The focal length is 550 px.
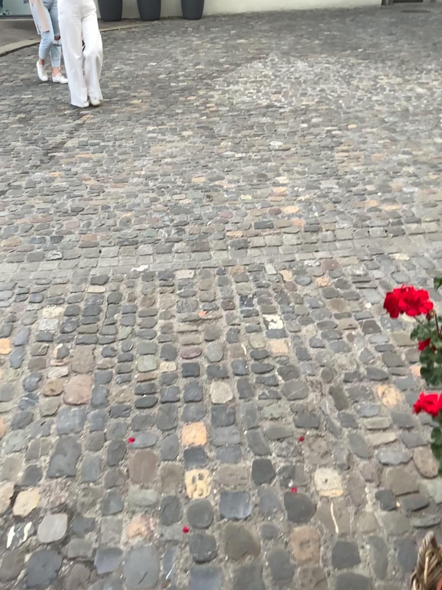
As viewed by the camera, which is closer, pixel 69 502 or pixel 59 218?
pixel 69 502

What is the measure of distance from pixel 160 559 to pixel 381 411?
3.16ft

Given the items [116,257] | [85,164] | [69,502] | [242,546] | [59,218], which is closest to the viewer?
[242,546]

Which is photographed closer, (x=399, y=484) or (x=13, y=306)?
(x=399, y=484)

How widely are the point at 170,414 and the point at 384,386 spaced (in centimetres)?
85

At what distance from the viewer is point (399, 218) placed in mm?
3465

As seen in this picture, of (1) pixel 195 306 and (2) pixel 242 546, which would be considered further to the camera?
(1) pixel 195 306

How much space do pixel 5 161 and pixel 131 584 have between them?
155 inches

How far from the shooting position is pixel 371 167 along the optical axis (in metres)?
4.22

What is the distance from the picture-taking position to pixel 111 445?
1.93 metres

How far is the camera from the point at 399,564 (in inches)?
60.1

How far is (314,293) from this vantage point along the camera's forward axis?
275 cm

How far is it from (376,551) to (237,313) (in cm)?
130

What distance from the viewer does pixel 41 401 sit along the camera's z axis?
2.14 metres

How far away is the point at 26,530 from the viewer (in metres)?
1.65

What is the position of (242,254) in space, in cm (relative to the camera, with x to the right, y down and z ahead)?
(12, -23, 313)

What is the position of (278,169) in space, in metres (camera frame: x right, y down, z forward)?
(0.45, -0.97, 4.21)

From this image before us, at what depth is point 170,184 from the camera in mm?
4047

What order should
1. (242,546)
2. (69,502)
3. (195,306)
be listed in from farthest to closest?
(195,306) → (69,502) → (242,546)

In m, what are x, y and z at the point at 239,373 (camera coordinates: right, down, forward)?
(0.08, 0.32, 2.26)

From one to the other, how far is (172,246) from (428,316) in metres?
2.34

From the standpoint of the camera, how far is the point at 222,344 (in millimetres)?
2422

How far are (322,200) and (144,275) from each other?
1440 millimetres
